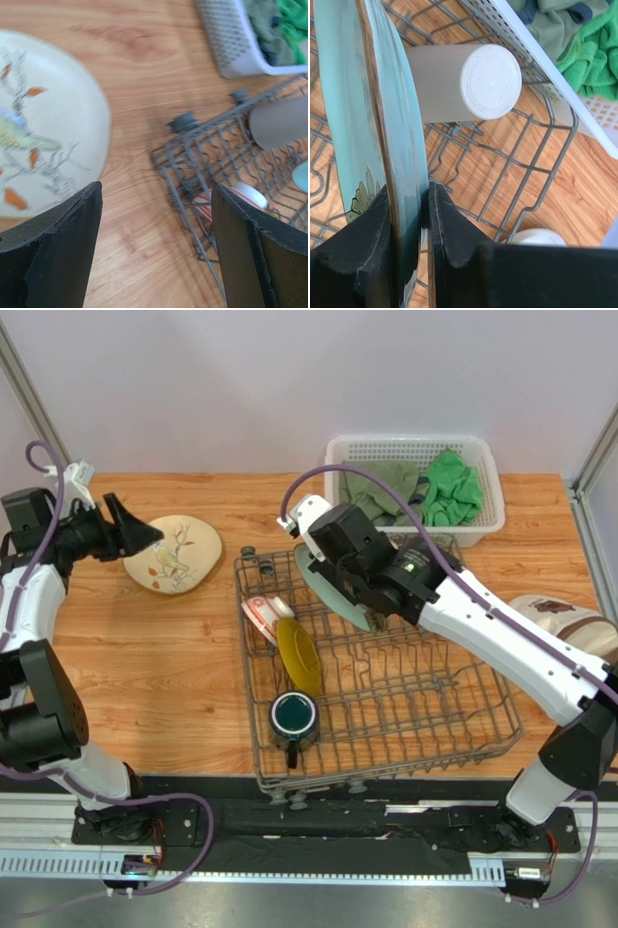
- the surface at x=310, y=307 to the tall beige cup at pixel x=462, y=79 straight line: 24.6 cm
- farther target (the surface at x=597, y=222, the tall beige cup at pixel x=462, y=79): the surface at x=597, y=222
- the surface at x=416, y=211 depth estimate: 12.4 cm
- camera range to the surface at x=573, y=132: 41.1 cm
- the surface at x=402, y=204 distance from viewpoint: 11.6 cm
